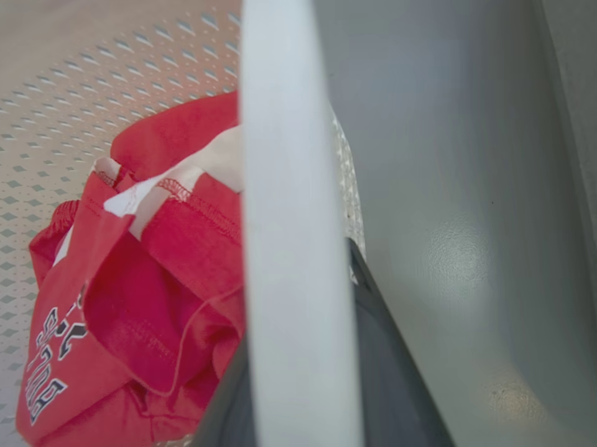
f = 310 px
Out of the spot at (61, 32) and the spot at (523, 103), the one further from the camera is the spot at (523, 103).
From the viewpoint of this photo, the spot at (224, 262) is 12.0 cm away.
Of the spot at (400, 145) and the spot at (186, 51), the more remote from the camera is the spot at (400, 145).
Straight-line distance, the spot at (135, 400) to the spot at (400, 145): 18.6 cm.
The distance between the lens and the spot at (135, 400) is 13.0 cm.
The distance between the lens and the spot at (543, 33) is 15.8 cm.
